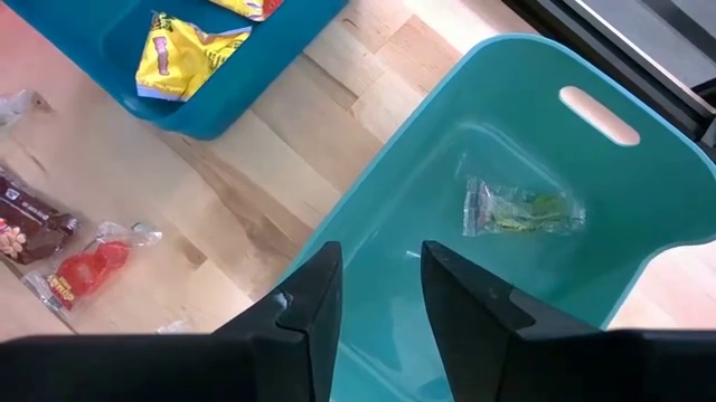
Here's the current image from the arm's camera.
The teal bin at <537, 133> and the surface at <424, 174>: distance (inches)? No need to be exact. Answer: roughly 3 inches
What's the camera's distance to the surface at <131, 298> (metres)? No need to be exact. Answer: Estimated at 0.22 metres.
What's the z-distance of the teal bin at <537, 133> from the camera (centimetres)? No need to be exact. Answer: 22 centimetres or so.
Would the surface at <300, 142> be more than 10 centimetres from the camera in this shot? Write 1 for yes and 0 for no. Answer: 1
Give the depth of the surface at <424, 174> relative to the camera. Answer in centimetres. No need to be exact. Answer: 24 centimetres from the camera.
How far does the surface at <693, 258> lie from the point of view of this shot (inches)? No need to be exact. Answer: Depth: 10 inches.
